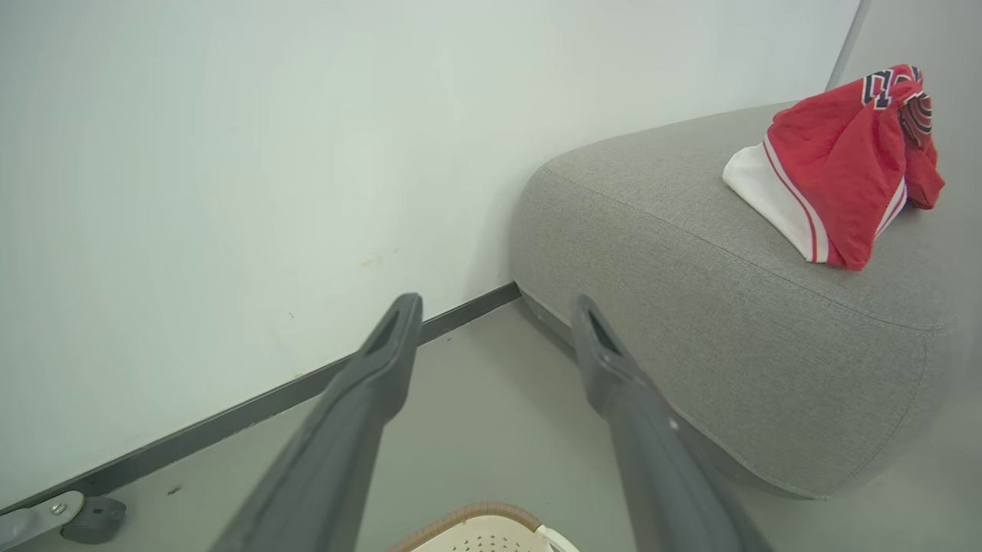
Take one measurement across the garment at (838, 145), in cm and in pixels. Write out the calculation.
True size ≈ 13.7 cm
Endpoints: (800, 101), (897, 212)
Apparent size = sqrt((897 - 800)^2 + (212 - 101)^2) = 147 px
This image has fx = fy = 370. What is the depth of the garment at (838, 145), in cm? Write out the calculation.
Depth = focal length * true size / apparent size = 370 * 13.7 / 147 = 34.5 cm
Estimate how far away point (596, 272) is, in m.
0.504
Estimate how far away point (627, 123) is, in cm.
75.8
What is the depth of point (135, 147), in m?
0.343
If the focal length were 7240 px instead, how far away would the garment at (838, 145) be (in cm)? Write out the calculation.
Depth = focal length * true size / apparent size = 7240 * 13.7 / 147 = 674.7 cm
